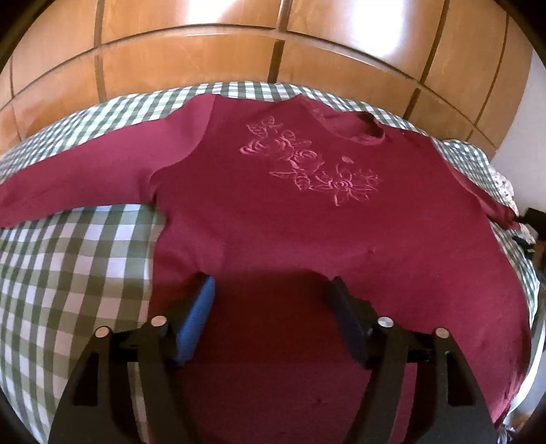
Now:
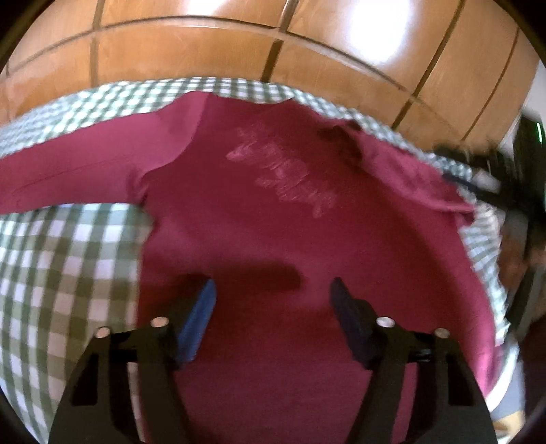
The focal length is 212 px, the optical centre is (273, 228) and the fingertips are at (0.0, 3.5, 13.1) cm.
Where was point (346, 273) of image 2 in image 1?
[366, 263]
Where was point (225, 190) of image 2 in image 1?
[238, 183]
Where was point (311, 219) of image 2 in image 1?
[328, 208]
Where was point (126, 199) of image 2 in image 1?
[137, 200]
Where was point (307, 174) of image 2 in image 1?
[322, 164]
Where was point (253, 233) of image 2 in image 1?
[268, 224]
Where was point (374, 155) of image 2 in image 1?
[389, 143]
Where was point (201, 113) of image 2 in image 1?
[210, 115]
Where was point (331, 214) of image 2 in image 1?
[350, 202]
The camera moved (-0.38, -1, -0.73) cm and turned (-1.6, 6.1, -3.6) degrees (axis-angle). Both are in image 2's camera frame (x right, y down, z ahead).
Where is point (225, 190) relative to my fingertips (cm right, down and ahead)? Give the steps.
Match in image 1: (238, 183)
Lens distortion: small
Without the rotation = (238, 183) rotated by (1.6, -6.1, 3.6) degrees = (217, 173)
Parallax in y = 173 - 190 = -17 px
Pixels from centre = 173 - 228 = -55 px
Depth = (focal length × move down - pixels from centre × move ahead) / parallax = (212 × (-1) - (-55) × (-0.73)) / (-17) = (-212 - 40.15) / (-17) = -252.15 / (-17) = 14.8 cm
Right of the camera ≈ -3.4 cm
Down from the camera ≈ -2.8 cm
From the fingertips = (right, down, depth) - fingertips = (-3.4, -2.8, 14.8) - (0.0, 3.5, 13.1) = (-3.4, -6.3, 1.7) cm
Would the fingertips close on that exact spot? no
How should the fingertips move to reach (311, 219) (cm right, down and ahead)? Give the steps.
Match in image 1: (328, 208)
Lens distortion: small
Without the rotation = (328, 208) rotated by (1.6, -6.1, 3.6) degrees = (306, 205)
Parallax in y = 205 - 219 = -14 px
Pixels from centre = 205 - 228 = -23 px
Depth = (focal length × move down - pixels from centre × move ahead) / parallax = (212 × (-1) - (-23) × (-0.73)) / (-14) = (-212 - 16.79) / (-14) = -228.79 / (-14) = 16.3 cm
Right of the camera = (x - centre x) × depth / focal length = (311 - 273) × 16.3 / 212 = 2.9 cm
Down from the camera = (y - centre y) × depth / focal length = (219 - 228) × 16.3 / 212 = -0.7 cm
From the fingertips = (right, down, depth) - fingertips = (2.9, -0.7, 16.3) - (0.0, 3.5, 13.1) = (2.9, -4.2, 3.2) cm
Would the fingertips close on that exact spot? no
